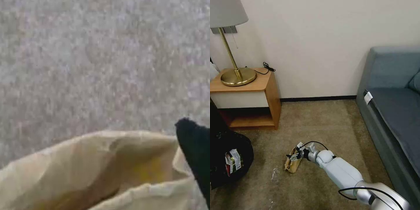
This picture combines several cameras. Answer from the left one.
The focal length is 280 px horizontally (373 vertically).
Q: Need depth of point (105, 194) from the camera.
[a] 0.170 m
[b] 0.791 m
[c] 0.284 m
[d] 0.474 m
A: [a] 0.170 m
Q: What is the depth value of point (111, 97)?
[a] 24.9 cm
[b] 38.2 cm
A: [a] 24.9 cm
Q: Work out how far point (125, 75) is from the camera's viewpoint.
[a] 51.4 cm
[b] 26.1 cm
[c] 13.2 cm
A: [b] 26.1 cm
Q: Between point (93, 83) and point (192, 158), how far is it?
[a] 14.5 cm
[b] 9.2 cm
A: [a] 14.5 cm
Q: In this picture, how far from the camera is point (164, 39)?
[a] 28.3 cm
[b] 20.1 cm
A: [a] 28.3 cm
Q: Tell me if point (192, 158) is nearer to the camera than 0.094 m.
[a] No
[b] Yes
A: [a] No
